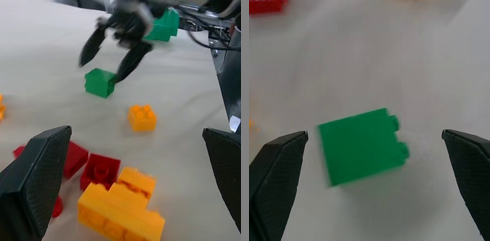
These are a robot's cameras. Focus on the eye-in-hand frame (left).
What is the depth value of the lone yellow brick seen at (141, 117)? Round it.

26 cm

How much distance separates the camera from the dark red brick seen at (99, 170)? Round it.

19 cm

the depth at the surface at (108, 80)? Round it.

31 cm

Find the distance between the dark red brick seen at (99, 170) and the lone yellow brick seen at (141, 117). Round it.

10 cm

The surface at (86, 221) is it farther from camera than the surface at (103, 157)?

nope

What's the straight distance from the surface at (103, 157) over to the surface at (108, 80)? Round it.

15 cm

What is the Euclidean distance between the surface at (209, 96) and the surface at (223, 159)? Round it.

33 cm

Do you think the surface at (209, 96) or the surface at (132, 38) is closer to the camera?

the surface at (132, 38)

